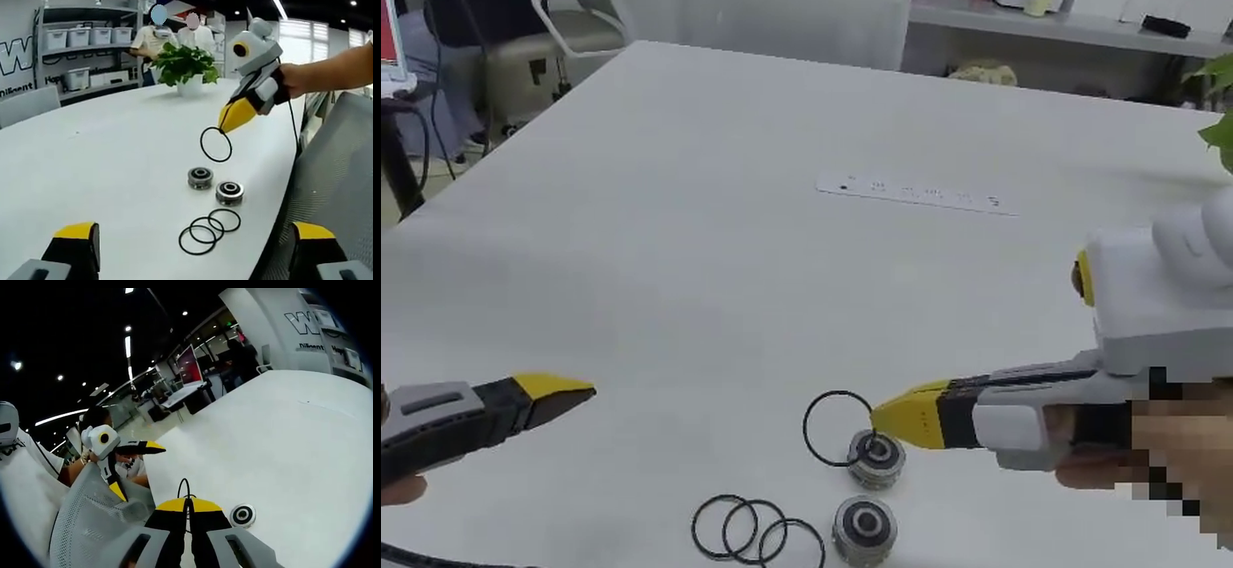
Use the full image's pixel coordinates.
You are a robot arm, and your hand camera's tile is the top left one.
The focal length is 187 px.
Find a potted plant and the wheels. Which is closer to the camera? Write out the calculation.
Potted plant: at (184, 65), depth ≈ 90.4 cm
Wheels: at (199, 178), depth ≈ 29.3 cm
Comparison: 29.3 < 90.4
Answer: wheels
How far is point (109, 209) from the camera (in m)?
0.238
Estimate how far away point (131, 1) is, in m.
2.212
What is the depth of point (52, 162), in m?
0.343
